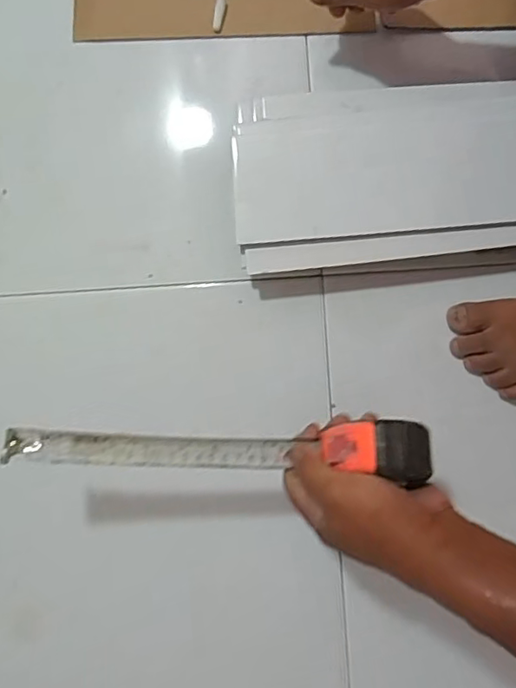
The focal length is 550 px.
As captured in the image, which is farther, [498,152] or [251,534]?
[251,534]

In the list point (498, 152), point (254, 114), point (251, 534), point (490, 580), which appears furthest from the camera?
point (251, 534)

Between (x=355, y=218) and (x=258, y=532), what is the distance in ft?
1.172

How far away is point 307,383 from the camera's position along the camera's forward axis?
580 mm

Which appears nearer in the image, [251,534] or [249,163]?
[249,163]

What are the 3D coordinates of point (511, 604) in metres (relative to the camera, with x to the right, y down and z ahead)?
(0.152, 0.141, 0.366)

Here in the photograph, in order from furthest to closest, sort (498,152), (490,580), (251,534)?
(251,534)
(498,152)
(490,580)

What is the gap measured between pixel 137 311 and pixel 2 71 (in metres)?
0.302

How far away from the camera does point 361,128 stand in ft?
1.656

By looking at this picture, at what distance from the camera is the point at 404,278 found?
55.9 cm

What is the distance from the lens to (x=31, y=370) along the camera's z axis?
598 mm

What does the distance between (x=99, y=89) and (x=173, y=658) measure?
0.566 metres

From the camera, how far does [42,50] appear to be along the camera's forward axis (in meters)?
0.570

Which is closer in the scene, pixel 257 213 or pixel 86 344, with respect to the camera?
pixel 257 213

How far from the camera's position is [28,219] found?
1.919ft

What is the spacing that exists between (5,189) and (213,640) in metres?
0.490

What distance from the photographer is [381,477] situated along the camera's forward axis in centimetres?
40.9

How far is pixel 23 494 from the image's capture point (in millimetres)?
656

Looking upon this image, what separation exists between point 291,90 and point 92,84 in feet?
0.715

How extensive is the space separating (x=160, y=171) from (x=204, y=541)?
15.42 inches

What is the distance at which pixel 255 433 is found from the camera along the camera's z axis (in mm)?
584

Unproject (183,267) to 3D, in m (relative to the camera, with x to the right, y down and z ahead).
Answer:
(-0.072, -0.088, 0.574)

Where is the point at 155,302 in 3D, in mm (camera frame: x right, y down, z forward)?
(-98, -54, 579)
